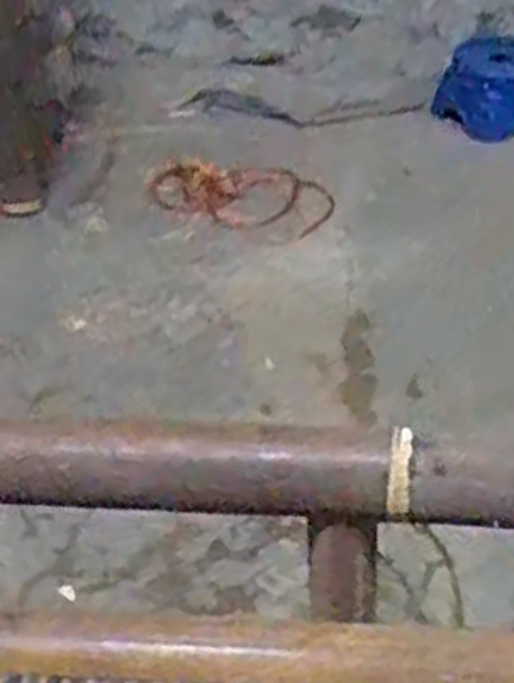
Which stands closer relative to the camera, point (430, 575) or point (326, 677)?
point (326, 677)

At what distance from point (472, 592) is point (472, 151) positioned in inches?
35.06

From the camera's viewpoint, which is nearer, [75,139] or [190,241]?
[190,241]

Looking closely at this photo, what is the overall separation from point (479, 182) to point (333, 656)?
1.183 m

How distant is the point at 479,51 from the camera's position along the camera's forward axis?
183.6cm

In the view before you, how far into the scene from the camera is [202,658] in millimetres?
627

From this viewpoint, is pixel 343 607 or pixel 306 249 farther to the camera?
pixel 306 249

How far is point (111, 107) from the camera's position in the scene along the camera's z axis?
194.6cm

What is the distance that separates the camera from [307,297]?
147.9 cm

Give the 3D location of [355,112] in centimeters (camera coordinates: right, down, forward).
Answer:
(18.9, -43.5, 195.1)

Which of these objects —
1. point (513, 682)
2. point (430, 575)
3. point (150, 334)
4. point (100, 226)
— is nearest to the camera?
point (513, 682)

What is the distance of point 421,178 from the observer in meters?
1.672

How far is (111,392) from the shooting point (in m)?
1.450

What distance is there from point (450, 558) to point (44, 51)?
121.6 cm

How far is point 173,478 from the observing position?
24.09 inches

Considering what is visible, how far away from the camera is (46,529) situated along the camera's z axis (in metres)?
1.146

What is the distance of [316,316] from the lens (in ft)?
4.722

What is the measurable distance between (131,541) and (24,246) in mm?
740

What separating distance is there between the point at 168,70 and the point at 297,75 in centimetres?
25.8

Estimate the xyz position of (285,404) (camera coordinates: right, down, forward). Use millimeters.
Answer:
(39, 87, 1346)

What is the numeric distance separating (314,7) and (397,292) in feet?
2.250

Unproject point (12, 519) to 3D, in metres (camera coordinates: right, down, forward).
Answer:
(-0.286, 0.209, 1.146)

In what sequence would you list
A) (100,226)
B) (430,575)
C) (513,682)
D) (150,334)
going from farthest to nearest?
(100,226), (150,334), (430,575), (513,682)
